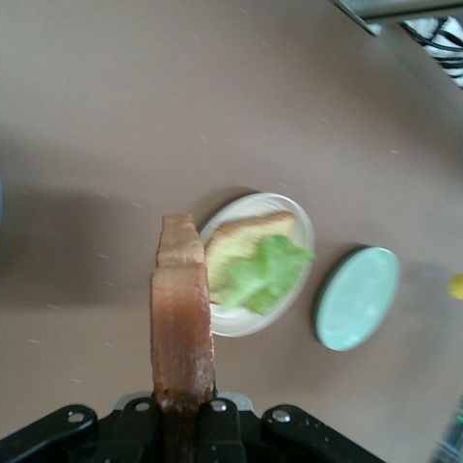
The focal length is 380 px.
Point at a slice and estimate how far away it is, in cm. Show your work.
Pixel: (183, 329)
Endpoints: (150, 339), (211, 336)
Size in the image = √((211 − 150)² + (339 − 336)²) = 61 px
Actual size ≈ 1.9 cm
Distance from the camera = focal length × actual size / size in the image = 380 × 1.9 / 61 = 11.8 cm
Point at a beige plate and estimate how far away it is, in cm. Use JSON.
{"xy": [288, 207], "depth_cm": 49.1}
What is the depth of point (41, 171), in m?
0.33
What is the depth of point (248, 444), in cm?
10.6
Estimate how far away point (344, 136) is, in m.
0.53
